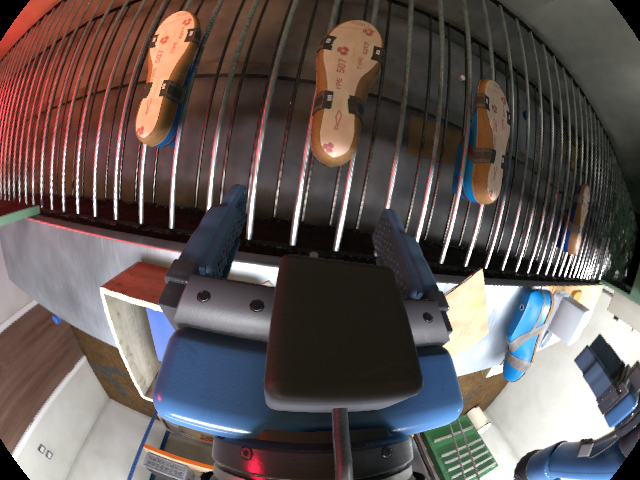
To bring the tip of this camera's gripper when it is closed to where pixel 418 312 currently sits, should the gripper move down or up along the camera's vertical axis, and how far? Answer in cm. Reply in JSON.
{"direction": "down", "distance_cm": 4.6}

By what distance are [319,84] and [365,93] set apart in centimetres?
6.4

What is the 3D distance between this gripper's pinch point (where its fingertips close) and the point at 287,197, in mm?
486

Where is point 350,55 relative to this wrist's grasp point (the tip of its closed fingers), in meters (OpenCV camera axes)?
(0.046, -0.235, 0.082)

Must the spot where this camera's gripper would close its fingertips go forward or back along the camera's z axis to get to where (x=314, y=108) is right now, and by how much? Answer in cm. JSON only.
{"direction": "forward", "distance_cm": 11.2}

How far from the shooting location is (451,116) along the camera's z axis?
56.5 cm

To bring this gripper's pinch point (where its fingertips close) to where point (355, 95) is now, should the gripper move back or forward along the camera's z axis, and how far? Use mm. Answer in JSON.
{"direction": "forward", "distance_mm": 99}

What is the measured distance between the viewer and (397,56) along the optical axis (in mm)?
525

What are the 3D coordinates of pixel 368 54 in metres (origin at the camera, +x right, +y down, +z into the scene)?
(0.068, -0.260, 0.239)

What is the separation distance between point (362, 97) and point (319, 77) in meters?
0.07

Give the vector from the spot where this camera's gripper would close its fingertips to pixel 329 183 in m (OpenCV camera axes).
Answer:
(0.031, -0.140, 0.468)

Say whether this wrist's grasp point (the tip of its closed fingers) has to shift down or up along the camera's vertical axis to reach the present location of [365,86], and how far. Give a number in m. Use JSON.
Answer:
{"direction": "up", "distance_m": 0.190}

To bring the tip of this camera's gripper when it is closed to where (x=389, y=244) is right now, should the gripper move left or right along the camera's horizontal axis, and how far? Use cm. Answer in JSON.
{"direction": "right", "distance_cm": 4.8}

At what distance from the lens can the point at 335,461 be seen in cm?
2.9

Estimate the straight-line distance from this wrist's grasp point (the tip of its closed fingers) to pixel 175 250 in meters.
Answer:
0.21

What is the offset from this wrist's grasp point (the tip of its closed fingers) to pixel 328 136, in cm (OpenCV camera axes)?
(1.5, -11.2, 11.0)

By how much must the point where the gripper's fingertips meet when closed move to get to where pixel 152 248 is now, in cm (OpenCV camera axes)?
(-22.5, 3.1, 9.4)

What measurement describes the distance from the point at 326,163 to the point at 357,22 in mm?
235

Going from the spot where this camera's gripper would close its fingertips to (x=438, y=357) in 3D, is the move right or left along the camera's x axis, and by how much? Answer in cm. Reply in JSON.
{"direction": "right", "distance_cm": 4.4}

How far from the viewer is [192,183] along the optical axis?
583 mm
